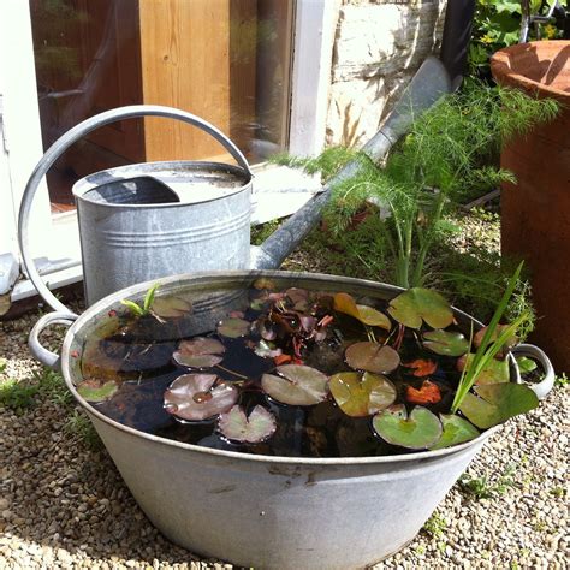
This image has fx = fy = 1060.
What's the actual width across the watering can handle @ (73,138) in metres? approximately 0.27 m
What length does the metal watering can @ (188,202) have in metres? approximately 0.66 m
